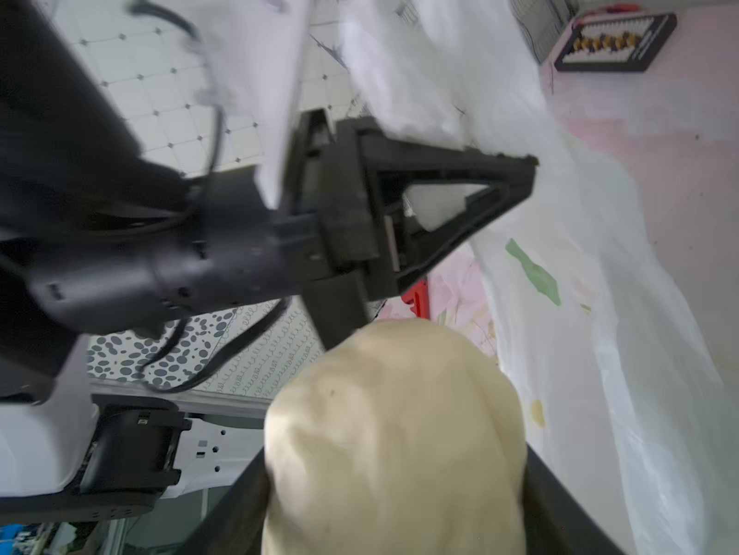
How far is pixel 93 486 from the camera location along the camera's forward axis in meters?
0.288

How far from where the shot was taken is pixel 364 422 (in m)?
0.073

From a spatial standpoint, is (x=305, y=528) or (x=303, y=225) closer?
(x=305, y=528)

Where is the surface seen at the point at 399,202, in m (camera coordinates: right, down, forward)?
(0.012, -0.028, 0.121)

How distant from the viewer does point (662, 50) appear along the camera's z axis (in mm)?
395

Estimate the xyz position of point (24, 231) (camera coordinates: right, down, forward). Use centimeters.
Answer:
(-10.9, -1.4, 10.4)

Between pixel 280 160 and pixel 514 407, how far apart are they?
0.095m

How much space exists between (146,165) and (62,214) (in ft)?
0.094

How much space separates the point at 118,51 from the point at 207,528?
534 millimetres

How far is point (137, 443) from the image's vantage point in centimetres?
31.5

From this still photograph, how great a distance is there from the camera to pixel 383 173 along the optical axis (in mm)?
112

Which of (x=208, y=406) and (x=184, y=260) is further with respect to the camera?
(x=208, y=406)

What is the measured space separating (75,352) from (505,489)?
0.185 metres

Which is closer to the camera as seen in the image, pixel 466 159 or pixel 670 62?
pixel 466 159

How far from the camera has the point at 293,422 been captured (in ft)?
0.253

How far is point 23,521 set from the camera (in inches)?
9.91

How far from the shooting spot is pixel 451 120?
114 millimetres
